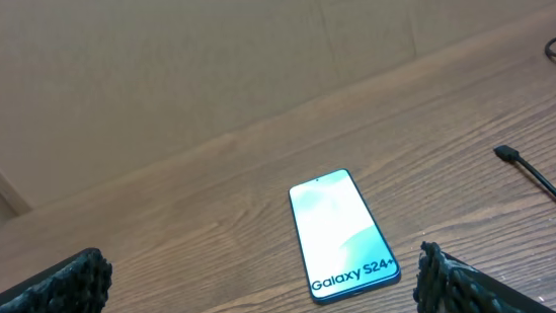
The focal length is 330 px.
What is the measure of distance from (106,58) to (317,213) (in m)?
0.450

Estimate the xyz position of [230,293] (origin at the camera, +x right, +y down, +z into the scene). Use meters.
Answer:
(-0.046, 0.130, 0.314)

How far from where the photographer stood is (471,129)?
1.283 ft

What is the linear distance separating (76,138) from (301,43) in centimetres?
45.4

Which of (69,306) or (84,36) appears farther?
(84,36)

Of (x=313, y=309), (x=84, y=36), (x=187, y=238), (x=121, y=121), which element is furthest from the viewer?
(x=121, y=121)

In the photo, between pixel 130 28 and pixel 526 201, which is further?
pixel 130 28

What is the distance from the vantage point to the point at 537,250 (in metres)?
0.249

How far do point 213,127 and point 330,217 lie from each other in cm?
36.0

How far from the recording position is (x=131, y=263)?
0.403 meters

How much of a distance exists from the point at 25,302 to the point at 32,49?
2.032 ft

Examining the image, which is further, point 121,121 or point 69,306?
point 121,121

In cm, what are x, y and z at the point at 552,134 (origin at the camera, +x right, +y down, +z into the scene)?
(27.8, -2.3, 34.0)

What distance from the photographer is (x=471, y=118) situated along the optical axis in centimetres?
40.9

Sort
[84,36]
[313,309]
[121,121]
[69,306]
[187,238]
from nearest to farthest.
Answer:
1. [69,306]
2. [313,309]
3. [187,238]
4. [84,36]
5. [121,121]

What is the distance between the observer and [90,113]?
23.09 inches

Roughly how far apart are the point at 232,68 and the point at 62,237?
40.0 cm

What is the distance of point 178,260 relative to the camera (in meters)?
0.378

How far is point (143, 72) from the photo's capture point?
566mm

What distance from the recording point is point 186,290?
335 mm

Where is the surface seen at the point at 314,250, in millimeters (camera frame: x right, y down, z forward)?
(33, 88, 310)

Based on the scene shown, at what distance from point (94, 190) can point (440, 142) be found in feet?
1.978

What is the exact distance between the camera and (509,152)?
0.330 metres
